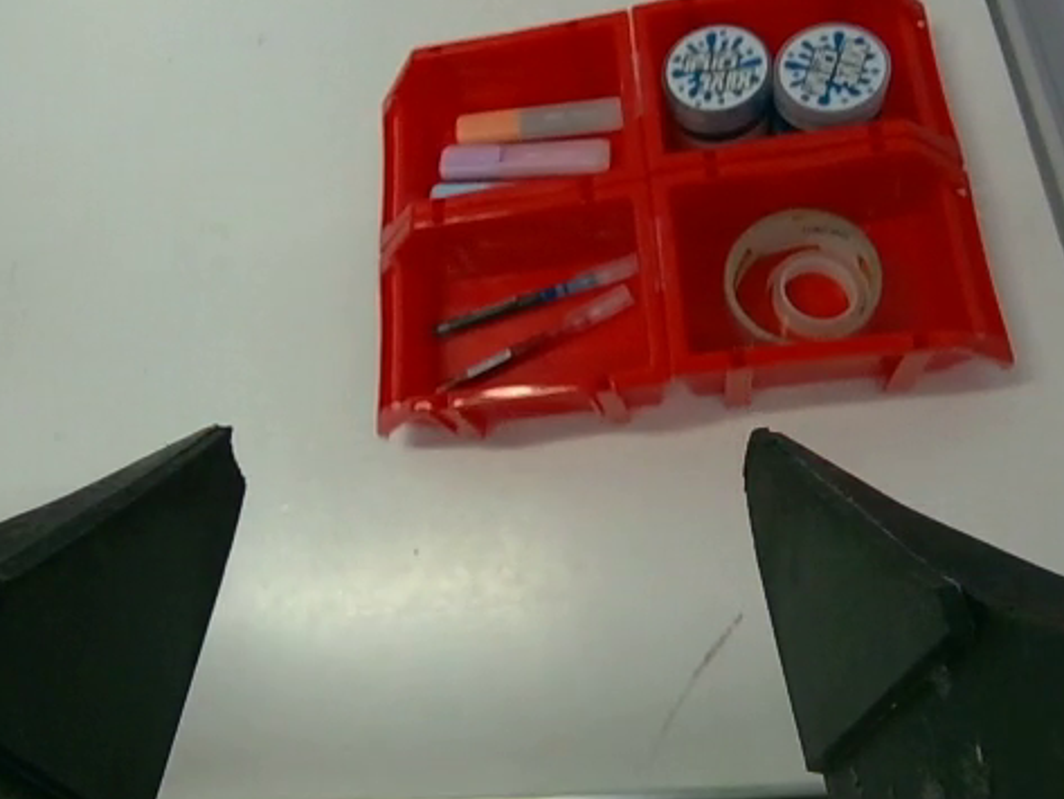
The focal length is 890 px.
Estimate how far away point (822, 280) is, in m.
0.52
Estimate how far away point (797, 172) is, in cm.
47.5
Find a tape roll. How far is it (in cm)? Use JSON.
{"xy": [826, 241], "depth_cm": 51.2}
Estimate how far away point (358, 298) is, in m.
0.60
